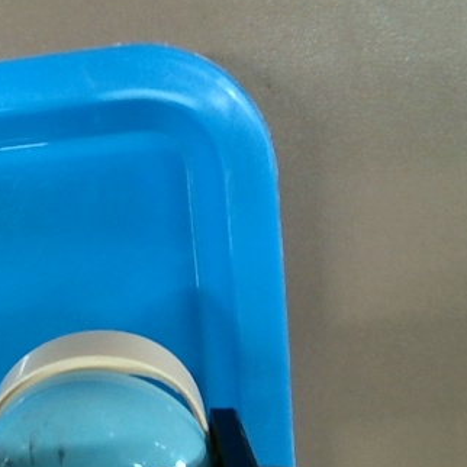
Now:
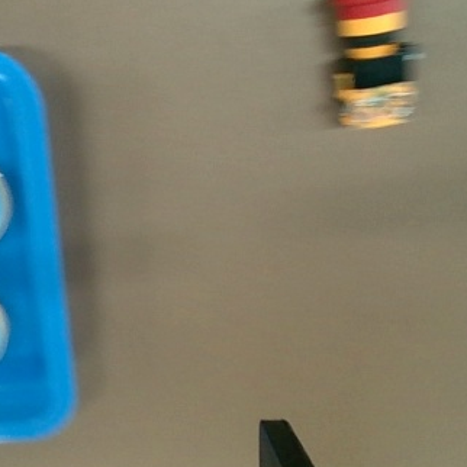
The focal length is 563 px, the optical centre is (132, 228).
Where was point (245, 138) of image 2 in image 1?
out of view
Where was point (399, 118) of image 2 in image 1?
out of view
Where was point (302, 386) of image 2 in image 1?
out of view
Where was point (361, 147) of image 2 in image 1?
out of view
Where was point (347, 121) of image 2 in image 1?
out of view
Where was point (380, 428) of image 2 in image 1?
out of view
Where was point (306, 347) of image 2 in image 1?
out of view
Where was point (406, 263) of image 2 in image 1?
out of view
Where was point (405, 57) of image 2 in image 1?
out of view
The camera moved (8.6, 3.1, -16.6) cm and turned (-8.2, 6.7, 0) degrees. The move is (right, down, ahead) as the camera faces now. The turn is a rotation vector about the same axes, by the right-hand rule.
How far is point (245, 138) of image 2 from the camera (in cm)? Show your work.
Same point in image 1: out of view, so can't triangulate
Estimated depth: about 35.4 cm
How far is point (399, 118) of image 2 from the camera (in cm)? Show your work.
Same point in image 1: out of view, so can't triangulate
Estimated depth: about 32.3 cm
